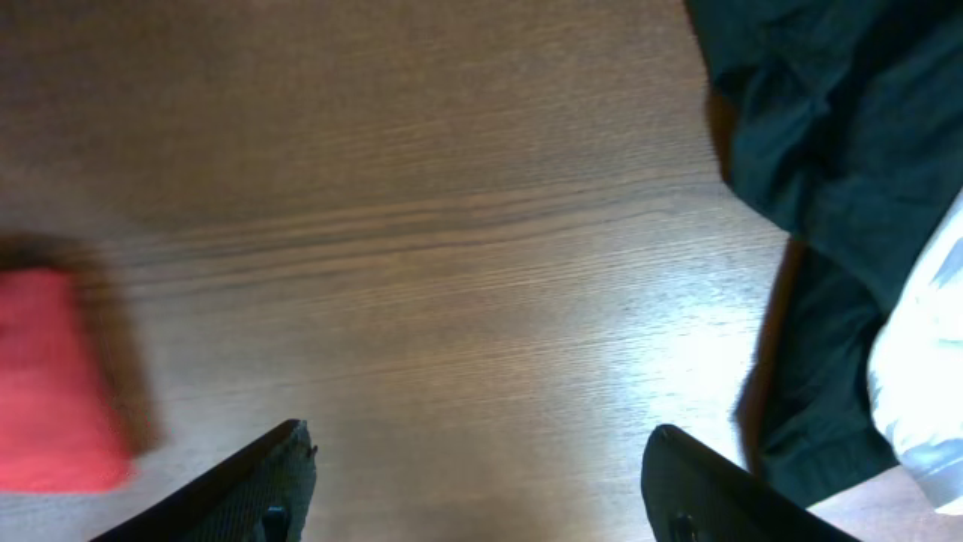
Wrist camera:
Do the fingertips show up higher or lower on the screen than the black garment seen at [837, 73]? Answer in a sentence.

The fingertips are lower in the photo.

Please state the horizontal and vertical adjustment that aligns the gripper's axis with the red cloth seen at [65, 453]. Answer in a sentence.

It's 25.3 cm to the left and 15.4 cm down in the gripper's frame.

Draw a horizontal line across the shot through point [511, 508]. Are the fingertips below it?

No.

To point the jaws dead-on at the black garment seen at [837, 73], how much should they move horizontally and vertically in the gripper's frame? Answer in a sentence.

It's 17.7 cm to the right and 6.0 cm up in the gripper's frame.

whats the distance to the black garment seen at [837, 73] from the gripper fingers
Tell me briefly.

Around 26.5 cm, I'd say.

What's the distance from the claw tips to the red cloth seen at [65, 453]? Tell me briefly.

Around 33.1 cm to the red cloth.

